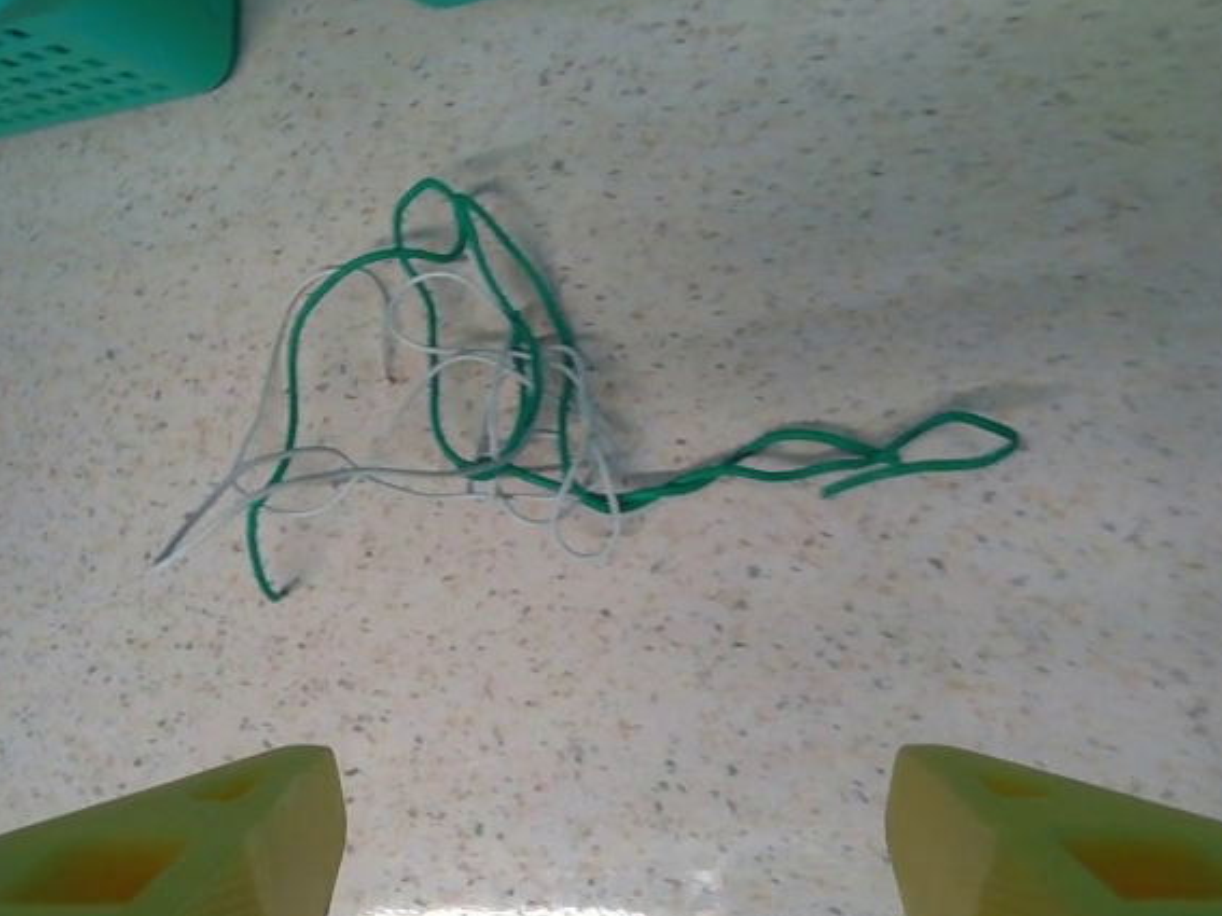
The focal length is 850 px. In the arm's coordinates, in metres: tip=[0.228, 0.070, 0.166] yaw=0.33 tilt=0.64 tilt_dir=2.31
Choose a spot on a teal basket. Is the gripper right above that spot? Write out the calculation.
Teal basket: at (26, 35)
Going straight down, the gripper lands at: (768, 654)
Offset right in the picture ≈ -0.200 m
Offset up in the picture ≈ 0.184 m
Picture right, in the arm's axes = (cos(yaw), sin(yaw)) = (cos(0.33), sin(0.33)) = (0.946, 0.324)
Picture up, in the arm's axes = (-sin(yaw), cos(yaw)) = (-0.324, 0.946)
Move = offset right × picture right + offset up × picture up = -0.200 × (0.946, 0.324) + 0.184 × (-0.324, 0.946) = (-0.249, 0.109) m
New position = tip + move = (0.228, 0.070) + (-0.249, 0.109) = (-0.021, 0.179) m
Length of the move = √((-0.249)² + 0.109²) = 0.272 m
Lined up (within 0.02 m)? 0.272 ≥ 0.02, so no
